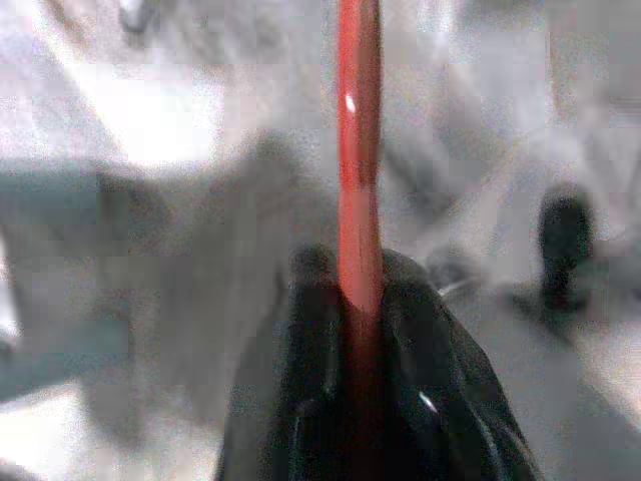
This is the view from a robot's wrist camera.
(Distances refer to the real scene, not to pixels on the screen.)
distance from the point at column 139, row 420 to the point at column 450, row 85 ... 29.0 inches
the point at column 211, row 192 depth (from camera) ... 25.3 inches
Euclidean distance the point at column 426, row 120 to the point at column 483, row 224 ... 7.1 inches
